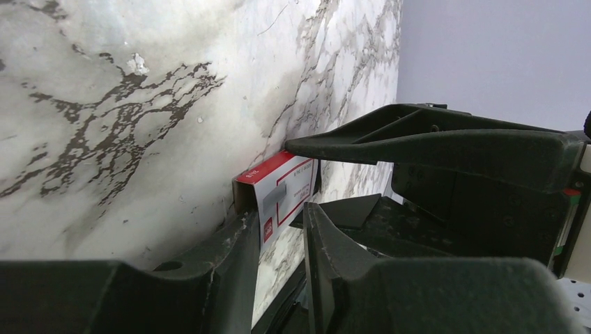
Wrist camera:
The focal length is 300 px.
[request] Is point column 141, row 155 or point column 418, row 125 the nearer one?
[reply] point column 141, row 155
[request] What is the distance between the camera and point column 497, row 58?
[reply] 56.1 cm
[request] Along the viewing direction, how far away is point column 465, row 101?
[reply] 62.0 cm
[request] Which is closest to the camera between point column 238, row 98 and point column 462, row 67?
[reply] point column 238, row 98
